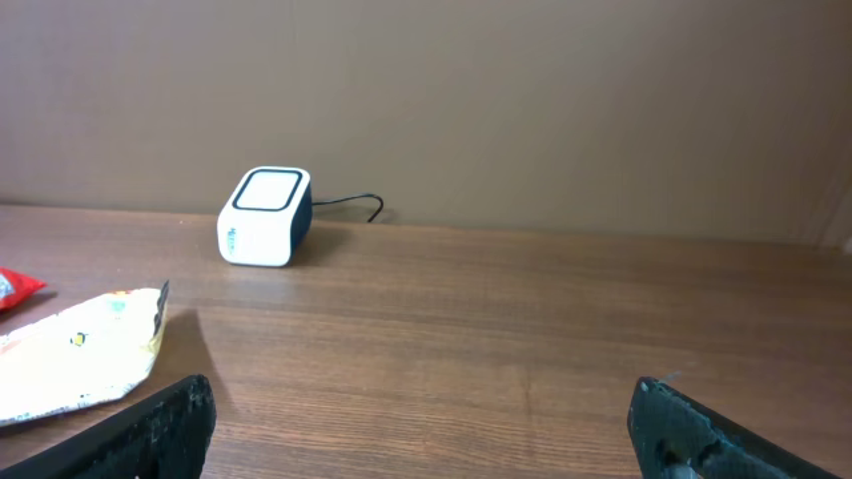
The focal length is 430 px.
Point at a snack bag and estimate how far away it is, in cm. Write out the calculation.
Pixel: (77, 358)
Edges: (72, 307), (96, 403)
Apparent size = √((96 - 72)² + (403 - 307)²) = 99 px
True size ≈ 7.8 cm
Distance = focal length · true size / apparent size = 430 · 7.8 / 99 = 33.9 cm
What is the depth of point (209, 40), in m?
0.557
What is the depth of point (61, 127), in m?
0.625
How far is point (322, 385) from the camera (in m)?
0.347
